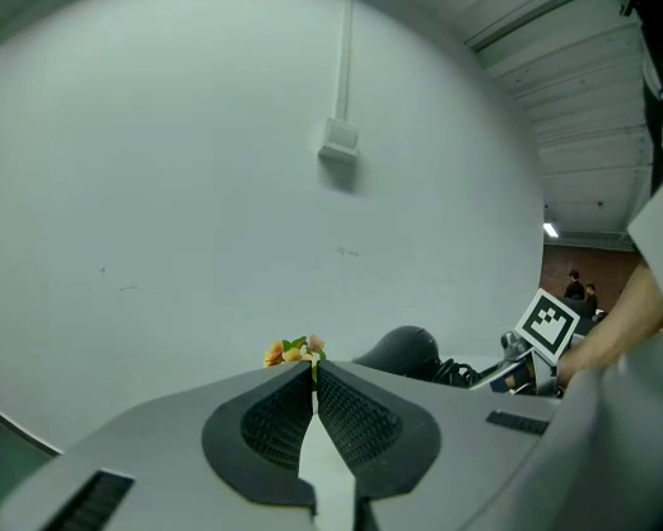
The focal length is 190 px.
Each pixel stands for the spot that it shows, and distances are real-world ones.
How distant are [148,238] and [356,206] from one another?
485 millimetres

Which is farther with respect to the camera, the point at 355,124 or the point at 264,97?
the point at 355,124

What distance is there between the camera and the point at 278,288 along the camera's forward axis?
16.51 inches

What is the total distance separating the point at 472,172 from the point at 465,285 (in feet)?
1.496

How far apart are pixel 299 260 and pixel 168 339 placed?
36.1 centimetres

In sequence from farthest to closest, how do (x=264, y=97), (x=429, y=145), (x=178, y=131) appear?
1. (x=429, y=145)
2. (x=264, y=97)
3. (x=178, y=131)

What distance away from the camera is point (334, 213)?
44.9cm

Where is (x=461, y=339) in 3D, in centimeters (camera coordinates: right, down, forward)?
(56.8, 31.4, 72.7)

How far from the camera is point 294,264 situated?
1.402 ft

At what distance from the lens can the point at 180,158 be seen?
30.6 centimetres

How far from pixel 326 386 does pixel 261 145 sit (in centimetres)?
45.5

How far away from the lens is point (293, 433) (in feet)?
0.257

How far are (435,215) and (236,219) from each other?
22.84 inches

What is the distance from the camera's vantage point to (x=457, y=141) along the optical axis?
1.991ft

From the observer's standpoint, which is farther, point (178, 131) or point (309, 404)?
point (178, 131)

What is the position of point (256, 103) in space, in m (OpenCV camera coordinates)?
(-0.165, -0.377, 0.349)

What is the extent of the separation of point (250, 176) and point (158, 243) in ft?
0.801

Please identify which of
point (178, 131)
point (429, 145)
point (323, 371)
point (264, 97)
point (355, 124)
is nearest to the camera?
point (323, 371)

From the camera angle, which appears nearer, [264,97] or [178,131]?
[178,131]

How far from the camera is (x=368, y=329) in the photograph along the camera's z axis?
1.724ft

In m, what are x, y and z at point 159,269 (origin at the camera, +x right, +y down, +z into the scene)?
(-0.361, 0.006, 0.317)

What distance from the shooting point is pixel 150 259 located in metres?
0.307

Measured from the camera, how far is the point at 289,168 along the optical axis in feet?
1.307
